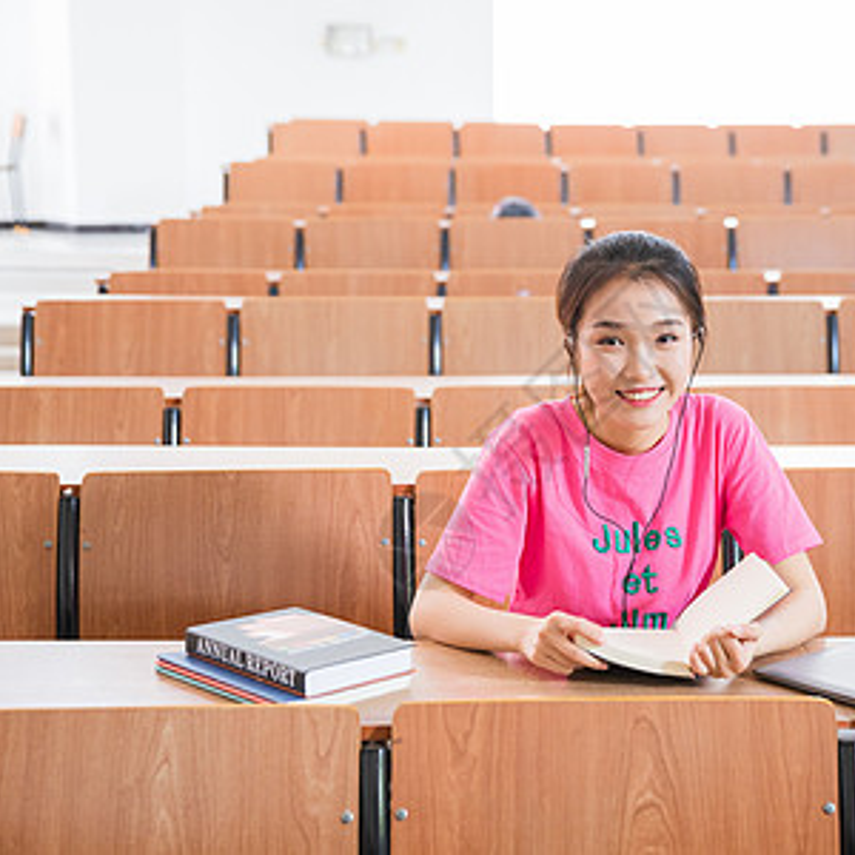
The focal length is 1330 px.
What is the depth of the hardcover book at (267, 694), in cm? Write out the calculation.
Opposite edges: (154, 662), (404, 688)
True size: about 26.1 cm
Size in pixels = sqrt((404 - 154)^2 + (688 - 662)^2) = 251 px
Depth = focal length * true size / size in pixels = 1330 * 26.1 / 251 = 138.3 cm
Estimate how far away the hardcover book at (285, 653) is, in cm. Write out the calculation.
Opposite edges: (185, 634), (412, 668)
True size: about 24.0 cm
Size in pixels = sqrt((412 - 185)^2 + (668 - 634)^2) = 230 px
Depth = focal length * true size / size in pixels = 1330 * 24.0 / 230 = 138.8 cm
